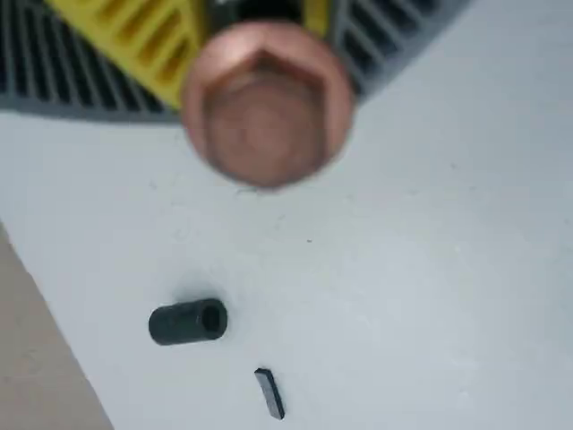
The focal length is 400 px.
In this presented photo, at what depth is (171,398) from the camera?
0.206m

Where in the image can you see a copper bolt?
(266,107)
